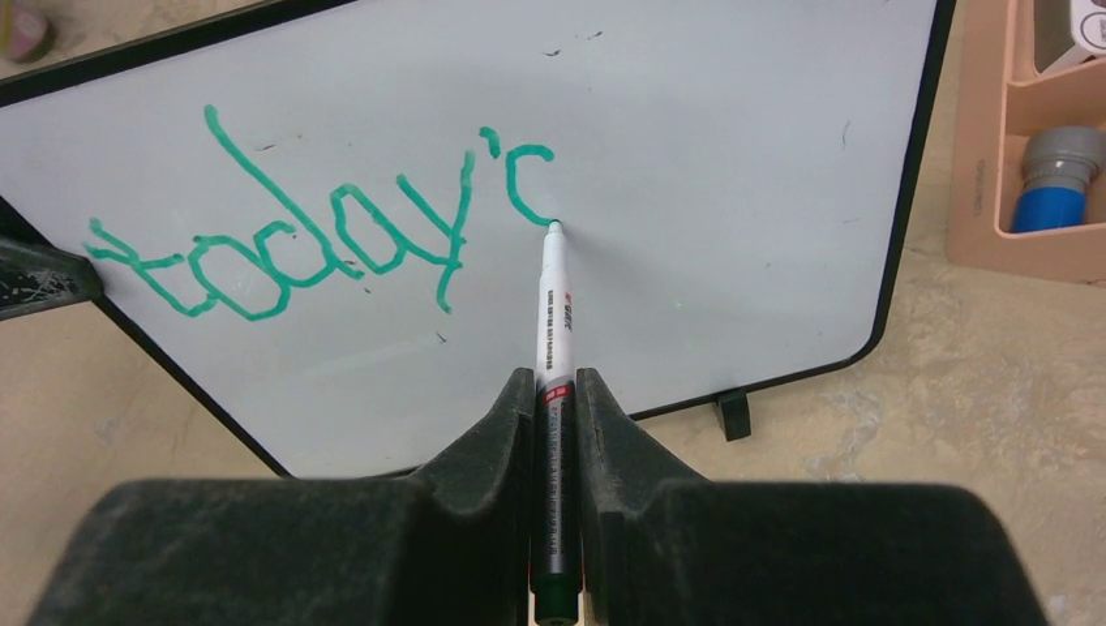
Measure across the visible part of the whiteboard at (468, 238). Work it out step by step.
Real span ≈ 30.6 cm
Edge pixels: (46, 238), (900, 238)
Apparent span = 900 - 46 = 854 px
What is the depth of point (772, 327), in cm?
25.0
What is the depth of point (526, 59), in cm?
16.6
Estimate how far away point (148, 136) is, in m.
0.17
